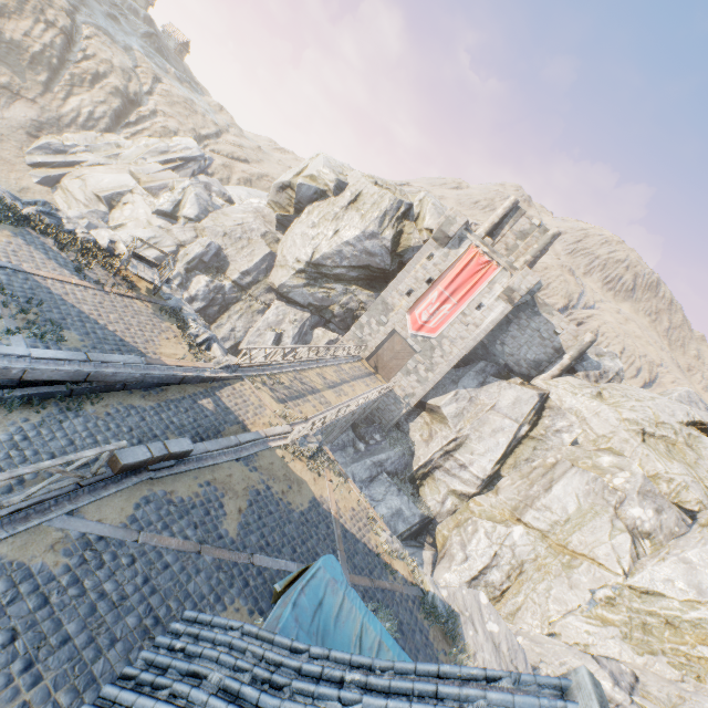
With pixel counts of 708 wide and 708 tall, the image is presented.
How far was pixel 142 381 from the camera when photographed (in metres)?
11.7

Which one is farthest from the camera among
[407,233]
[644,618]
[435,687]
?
[407,233]

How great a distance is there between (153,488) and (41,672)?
12.3 feet

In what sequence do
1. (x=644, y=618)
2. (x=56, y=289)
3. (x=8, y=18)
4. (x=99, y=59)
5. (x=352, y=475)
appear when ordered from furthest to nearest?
(x=99, y=59)
(x=8, y=18)
(x=352, y=475)
(x=644, y=618)
(x=56, y=289)

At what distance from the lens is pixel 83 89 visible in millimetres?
41938

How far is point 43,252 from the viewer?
502 inches

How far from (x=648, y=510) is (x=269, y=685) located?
987 inches

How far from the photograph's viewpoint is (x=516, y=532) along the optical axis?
71.0 ft

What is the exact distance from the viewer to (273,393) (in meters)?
16.3

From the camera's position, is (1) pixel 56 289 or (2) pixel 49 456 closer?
(2) pixel 49 456

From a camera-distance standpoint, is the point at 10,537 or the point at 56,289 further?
the point at 56,289

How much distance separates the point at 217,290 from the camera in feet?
110

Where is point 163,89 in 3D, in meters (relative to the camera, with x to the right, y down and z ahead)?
(-30.09, -41.77, 55.81)

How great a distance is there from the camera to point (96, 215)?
109ft

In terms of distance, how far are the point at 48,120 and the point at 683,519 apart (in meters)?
63.7

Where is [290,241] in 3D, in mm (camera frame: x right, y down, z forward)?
(-6396, -11290, 35594)

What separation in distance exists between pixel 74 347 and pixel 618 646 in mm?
24513

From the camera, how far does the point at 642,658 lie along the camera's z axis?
15.2 m

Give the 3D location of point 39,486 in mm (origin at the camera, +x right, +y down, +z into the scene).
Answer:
(-5980, 2512, 6727)

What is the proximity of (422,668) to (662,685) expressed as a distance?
19.1 metres

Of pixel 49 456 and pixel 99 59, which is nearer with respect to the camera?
pixel 49 456

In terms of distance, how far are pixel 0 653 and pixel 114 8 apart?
9824 centimetres

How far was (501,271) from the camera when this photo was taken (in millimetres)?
28797
